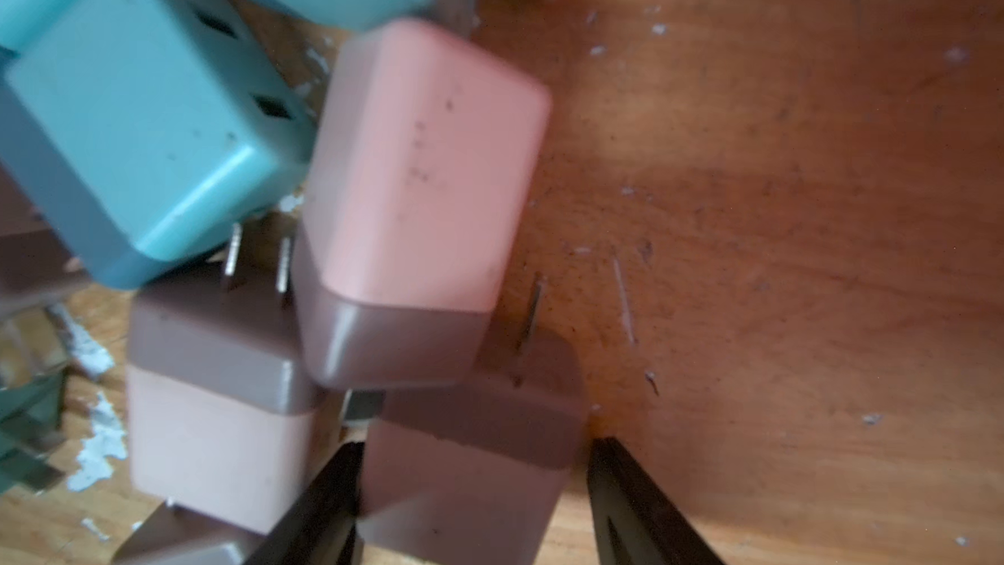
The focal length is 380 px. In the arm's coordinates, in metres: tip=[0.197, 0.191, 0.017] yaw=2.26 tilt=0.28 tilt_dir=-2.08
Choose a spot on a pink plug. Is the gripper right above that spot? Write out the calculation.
Pink plug: pixel (465, 478)
Spot straight below the gripper: (481, 461)
Gap right in the picture ~ -0.001 m
Gap up in the picture ~ 0.013 m (measured in the arm's xy plane; from this camera angle, the point appears below the landing spot)
Picture right, in the arm's axes = (cos(yaw), sin(yaw)) = (cos(2.26), sin(2.26)) = (-0.636, 0.772)
Picture up, in the arm's axes = (-sin(yaw), cos(yaw)) = (-0.772, -0.636)
Move = gap right * picture right + gap up * picture up = -0.001 * (-0.636, 0.772) + 0.013 * (-0.772, -0.636) = (-0.009, -0.009) m
New position = tip + move = (0.197, 0.191) + (-0.009, -0.009) = (0.188, 0.182) m
Distance to move = sqrt((-0.009)**2 + (-0.009)**2) = 0.013 m
Lined up (within 0.02 m)? 0.013 < 0.02, so yes
